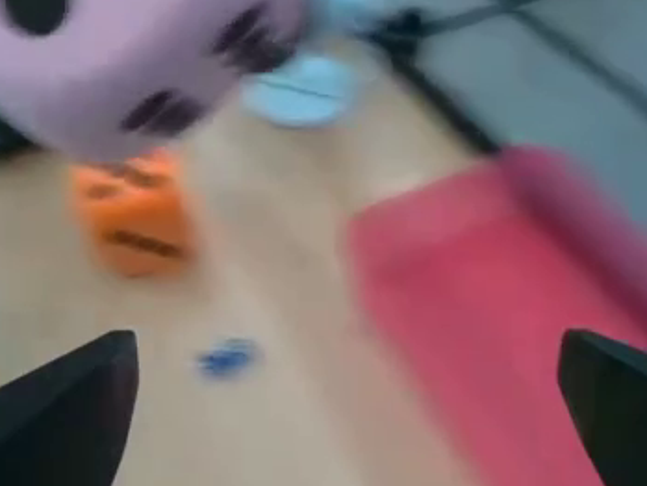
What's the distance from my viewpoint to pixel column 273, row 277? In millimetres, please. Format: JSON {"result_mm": 481}
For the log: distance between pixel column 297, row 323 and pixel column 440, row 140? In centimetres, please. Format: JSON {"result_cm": 23.9}
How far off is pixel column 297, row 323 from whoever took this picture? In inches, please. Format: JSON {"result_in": 17.9}
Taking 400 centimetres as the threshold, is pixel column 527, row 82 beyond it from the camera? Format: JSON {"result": false}
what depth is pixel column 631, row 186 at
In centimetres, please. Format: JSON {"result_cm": 167.3}
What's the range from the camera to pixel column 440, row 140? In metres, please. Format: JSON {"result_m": 0.578}
